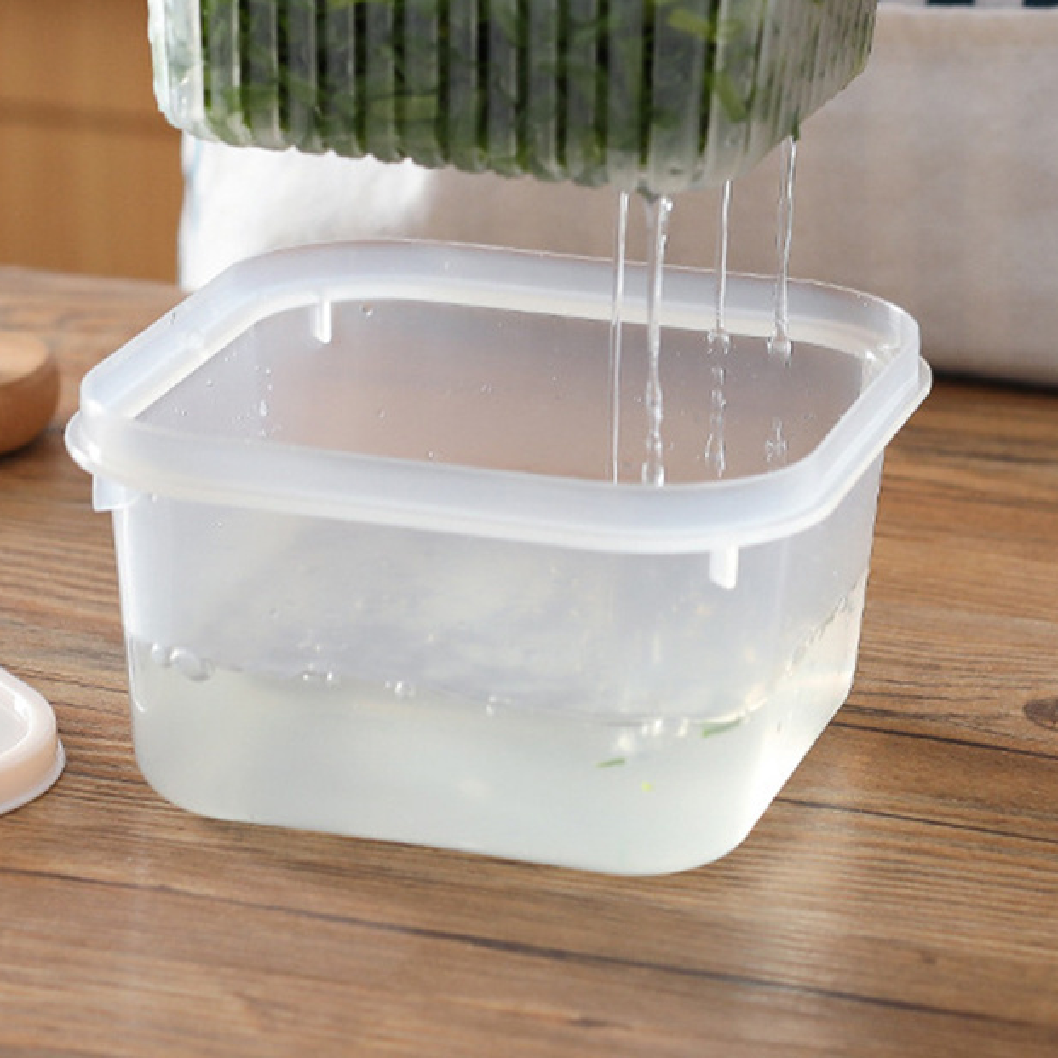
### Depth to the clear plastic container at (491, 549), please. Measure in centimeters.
~73.5 centimetres

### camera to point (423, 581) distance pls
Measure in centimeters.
~73.8 centimetres

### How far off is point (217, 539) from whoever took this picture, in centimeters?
~74.8 centimetres

